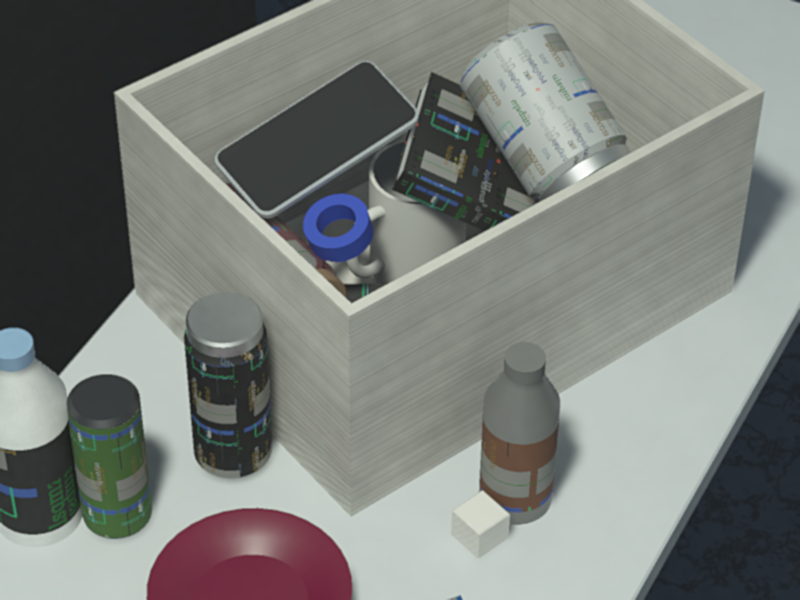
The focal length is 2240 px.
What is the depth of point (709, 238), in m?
1.807
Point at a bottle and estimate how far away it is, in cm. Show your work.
Position in the image: (520, 435)
Opposite edges: (482, 430), (557, 436)
Size in pixels = sqrt((557 - 482)**2 + (436 - 430)**2) = 75 px
Real size ~ 5.6 cm
Distance = focal length * real size / size in pixels = 2240 * 5.6 / 75 = 167.3 cm
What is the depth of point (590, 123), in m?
1.740
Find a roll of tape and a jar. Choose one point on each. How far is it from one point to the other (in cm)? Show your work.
Roll of tape: pixel (333, 212), depth ~ 177.0 cm
Jar: pixel (542, 110), depth ~ 174.0 cm
Offset across the image ~ 18.1 cm
Depth offset = 177.0 - 174.0 = 3.0 cm
Straight-line distance = sqrt(offset across the image**2 + depth offset**2) = sqrt(18.1**2 + 3.0**2) = 18.3 cm
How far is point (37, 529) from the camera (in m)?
1.671
